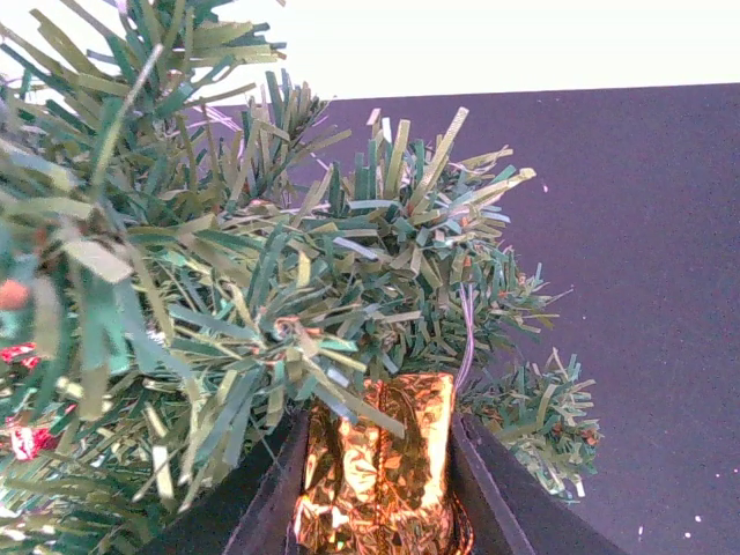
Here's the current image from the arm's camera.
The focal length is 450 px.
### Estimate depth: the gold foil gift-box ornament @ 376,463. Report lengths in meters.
Around 0.08 meters.

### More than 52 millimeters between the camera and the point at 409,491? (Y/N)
Y

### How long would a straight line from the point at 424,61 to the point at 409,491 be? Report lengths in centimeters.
52 centimeters

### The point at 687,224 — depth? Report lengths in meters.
About 0.42 meters from the camera.

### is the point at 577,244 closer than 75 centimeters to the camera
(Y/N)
Y

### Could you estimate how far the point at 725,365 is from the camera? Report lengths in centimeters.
Roughly 36 centimeters.

